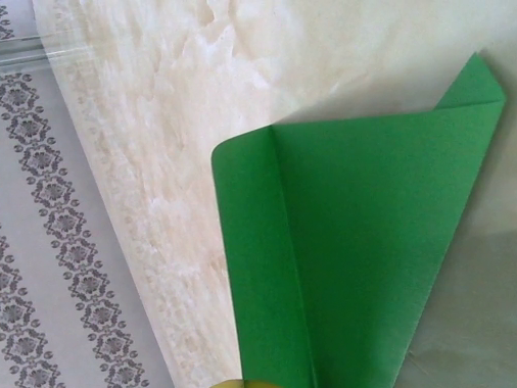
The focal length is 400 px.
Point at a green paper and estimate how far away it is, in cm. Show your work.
Pixel: (340, 211)
Opposite edges: (213, 158), (446, 250)
Apparent size = sqrt((446 - 213)^2 + (250 - 158)^2) = 251 px
Physical size ≈ 6.6 cm
Depth = focal length * physical size / apparent size = 400 * 6.6 / 251 = 10.5 cm
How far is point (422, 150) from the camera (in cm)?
8.7
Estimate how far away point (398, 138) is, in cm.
9.1
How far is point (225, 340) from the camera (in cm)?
29.9
